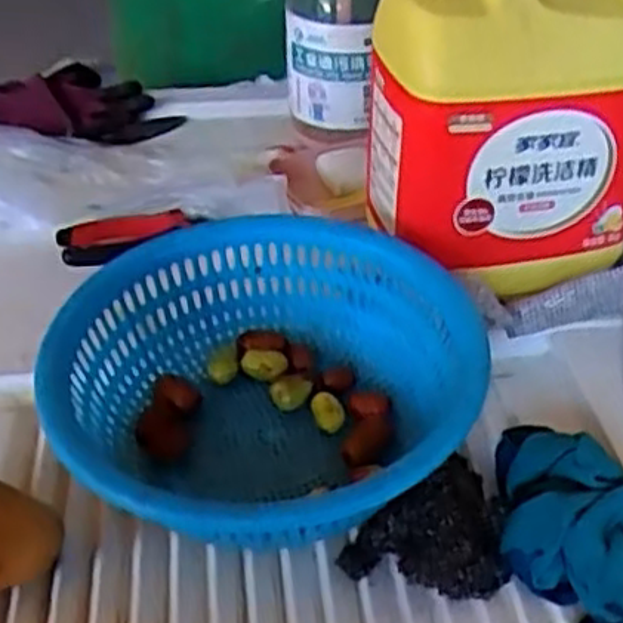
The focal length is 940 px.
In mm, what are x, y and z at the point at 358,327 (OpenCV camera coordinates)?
(34, 12, 673)

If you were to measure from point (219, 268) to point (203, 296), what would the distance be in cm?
2.3

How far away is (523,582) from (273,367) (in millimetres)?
221

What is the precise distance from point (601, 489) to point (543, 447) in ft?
0.169

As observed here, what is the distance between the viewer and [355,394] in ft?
2.086

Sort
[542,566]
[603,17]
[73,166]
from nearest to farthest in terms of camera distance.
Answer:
[542,566] < [603,17] < [73,166]

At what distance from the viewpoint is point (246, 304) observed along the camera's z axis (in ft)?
2.288

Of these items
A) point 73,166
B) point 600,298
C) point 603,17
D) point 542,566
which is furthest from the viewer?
point 73,166

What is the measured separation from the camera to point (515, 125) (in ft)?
2.034

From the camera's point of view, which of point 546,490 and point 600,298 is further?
point 600,298

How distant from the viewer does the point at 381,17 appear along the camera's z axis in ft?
2.211

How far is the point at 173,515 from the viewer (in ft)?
1.564

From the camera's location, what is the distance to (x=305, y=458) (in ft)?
1.976

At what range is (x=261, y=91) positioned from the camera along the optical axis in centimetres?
100.9

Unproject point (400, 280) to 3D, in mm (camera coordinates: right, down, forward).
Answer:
(61, -22, 645)

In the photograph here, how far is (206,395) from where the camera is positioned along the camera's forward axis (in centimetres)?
65.3

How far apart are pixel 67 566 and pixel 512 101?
397 mm

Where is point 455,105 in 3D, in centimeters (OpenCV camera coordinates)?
(9.3, -13.3, 59.7)

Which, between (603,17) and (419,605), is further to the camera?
(603,17)

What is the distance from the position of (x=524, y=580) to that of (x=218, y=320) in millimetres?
283

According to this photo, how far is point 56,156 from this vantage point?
86.3cm

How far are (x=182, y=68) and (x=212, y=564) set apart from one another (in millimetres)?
1366
